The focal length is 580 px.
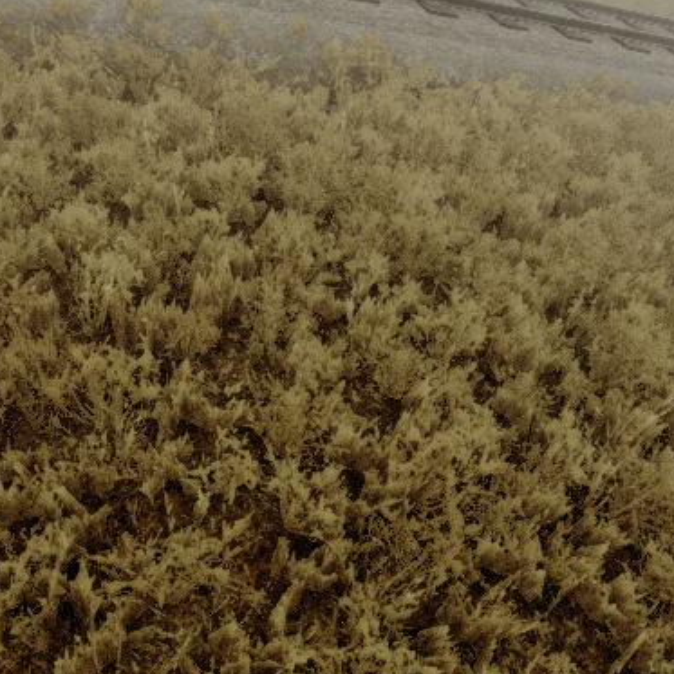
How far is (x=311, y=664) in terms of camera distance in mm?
2882

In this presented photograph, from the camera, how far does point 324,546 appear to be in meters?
3.06

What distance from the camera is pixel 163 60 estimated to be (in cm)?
607

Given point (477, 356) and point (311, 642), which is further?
point (477, 356)

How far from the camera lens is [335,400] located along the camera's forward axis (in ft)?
11.8

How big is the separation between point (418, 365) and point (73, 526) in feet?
7.27

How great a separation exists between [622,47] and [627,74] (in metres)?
1.05

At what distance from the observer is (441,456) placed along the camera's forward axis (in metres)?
3.37

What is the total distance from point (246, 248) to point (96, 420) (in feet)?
5.90

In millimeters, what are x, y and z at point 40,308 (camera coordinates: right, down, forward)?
(-1885, -193, 3662)

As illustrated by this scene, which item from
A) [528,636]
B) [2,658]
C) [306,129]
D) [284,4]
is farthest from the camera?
[284,4]

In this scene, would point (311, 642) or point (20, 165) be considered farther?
point (20, 165)

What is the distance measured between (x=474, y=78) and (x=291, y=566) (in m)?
7.47

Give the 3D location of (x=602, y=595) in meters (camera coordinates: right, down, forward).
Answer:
(1.53, 1.48, 3.40)

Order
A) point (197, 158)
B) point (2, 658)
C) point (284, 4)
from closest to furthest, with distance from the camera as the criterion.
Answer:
point (2, 658) < point (197, 158) < point (284, 4)

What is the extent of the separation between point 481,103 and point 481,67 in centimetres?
104

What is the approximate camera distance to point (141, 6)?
20.9 ft

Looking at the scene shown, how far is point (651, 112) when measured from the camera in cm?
815

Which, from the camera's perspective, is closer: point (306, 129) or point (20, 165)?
point (20, 165)

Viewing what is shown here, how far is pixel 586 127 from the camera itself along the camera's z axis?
787cm

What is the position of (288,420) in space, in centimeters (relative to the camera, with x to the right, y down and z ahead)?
(-28, 47, 336)

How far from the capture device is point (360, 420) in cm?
380

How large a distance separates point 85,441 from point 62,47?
453 centimetres
